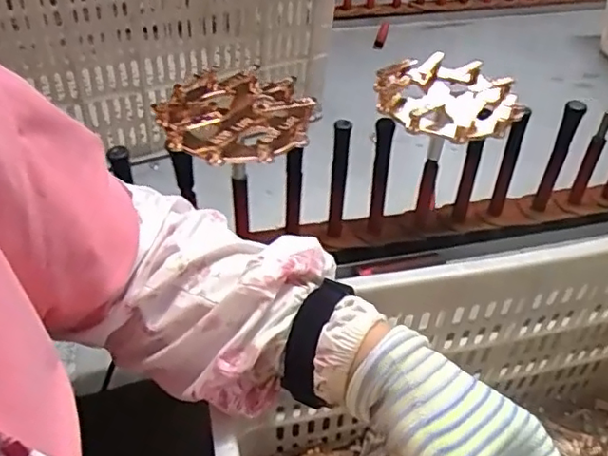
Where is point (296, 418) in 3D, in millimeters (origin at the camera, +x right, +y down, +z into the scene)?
(-7, 194, 598)

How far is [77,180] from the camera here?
1.058ft

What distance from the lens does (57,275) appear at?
12.26 inches

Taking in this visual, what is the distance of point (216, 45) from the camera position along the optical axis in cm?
74.2

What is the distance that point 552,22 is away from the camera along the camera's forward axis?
1246 millimetres

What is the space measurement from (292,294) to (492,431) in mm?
138

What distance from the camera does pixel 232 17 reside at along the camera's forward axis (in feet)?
2.37

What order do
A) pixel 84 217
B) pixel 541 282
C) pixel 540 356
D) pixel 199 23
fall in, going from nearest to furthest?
pixel 84 217 < pixel 541 282 < pixel 540 356 < pixel 199 23

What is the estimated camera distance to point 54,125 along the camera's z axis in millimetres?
304

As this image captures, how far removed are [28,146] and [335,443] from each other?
48.5 cm

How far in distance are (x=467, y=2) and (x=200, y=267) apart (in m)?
1.05

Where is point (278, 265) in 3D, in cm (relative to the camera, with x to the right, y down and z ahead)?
(-1.6, 2.3, 36.6)

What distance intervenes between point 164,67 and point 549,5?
3.069ft

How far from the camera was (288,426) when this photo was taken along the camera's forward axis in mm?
606

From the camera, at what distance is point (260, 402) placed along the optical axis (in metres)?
0.38

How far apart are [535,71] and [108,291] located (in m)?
0.94

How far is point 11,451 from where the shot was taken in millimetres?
243

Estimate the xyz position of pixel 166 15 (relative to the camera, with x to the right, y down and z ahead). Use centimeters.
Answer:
(-15.6, -24.2, 66.8)

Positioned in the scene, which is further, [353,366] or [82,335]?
[82,335]

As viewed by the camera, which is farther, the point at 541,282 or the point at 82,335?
the point at 541,282

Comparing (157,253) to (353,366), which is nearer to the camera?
(353,366)

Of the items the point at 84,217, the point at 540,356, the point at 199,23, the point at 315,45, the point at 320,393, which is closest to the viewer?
the point at 84,217

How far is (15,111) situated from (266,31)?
533 millimetres
